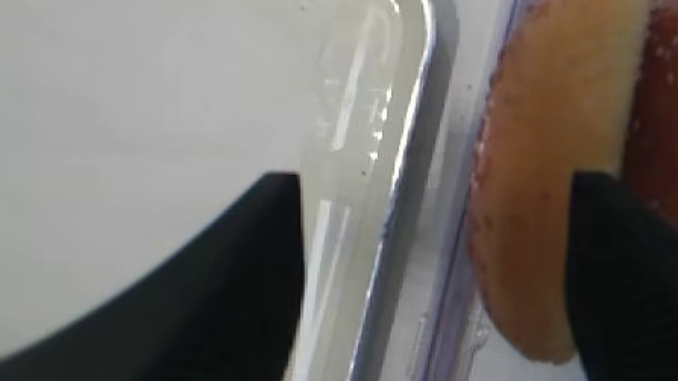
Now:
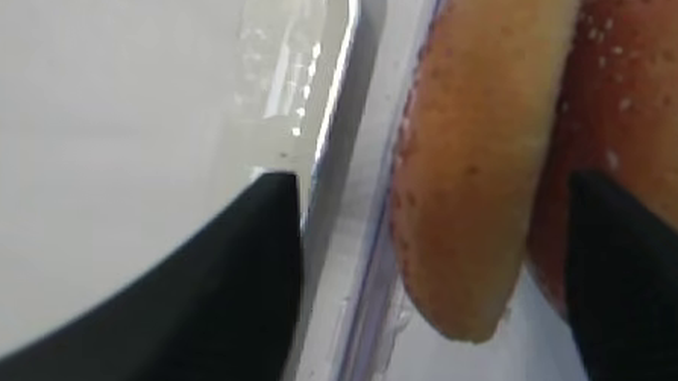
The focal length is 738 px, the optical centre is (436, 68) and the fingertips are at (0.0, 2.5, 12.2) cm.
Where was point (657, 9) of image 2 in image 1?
out of view
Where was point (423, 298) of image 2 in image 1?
[503, 318]
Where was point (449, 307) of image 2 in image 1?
[528, 328]
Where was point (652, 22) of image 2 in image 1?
out of view
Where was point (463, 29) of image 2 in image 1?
[532, 58]
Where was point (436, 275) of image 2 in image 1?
[514, 296]
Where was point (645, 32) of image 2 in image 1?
out of view
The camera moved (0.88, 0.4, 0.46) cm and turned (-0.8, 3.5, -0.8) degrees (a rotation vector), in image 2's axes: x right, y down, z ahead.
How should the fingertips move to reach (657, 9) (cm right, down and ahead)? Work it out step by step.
In image 1: out of view, so can't triangulate
Estimated depth ≈ 15.5 cm
Right of the camera = (x - centre x) · depth / focal length = (657 - 436) · 15.5 / 738 = 4.6 cm
Down from the camera = (y - centre y) · depth / focal length = (9 - 68) · 15.5 / 738 = -1.2 cm
Offset = (right, down, depth) - fingertips = (4.6, -1.2, 15.5) - (0.0, 2.5, 12.2) = (4.6, -3.7, 3.3) cm
Between the fingers? no
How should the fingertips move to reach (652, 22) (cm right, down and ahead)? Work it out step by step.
In image 1: out of view, so can't triangulate
Estimated depth ≈ 15.4 cm
Right of the camera = (x - centre x) · depth / focal length = (652 - 436) · 15.4 / 738 = 4.5 cm
Down from the camera = (y - centre y) · depth / focal length = (22 - 68) · 15.4 / 738 = -1.0 cm
Offset = (right, down, depth) - fingertips = (4.5, -1.0, 15.4) - (0.0, 2.5, 12.2) = (4.5, -3.5, 3.2) cm
Between the fingers? no
